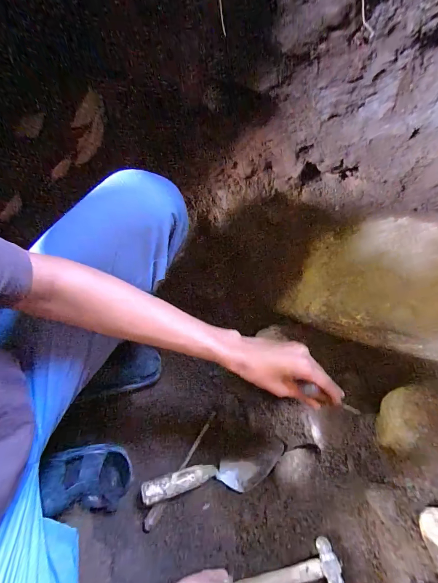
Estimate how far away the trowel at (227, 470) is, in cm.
54.6
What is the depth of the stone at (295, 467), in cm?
53.2
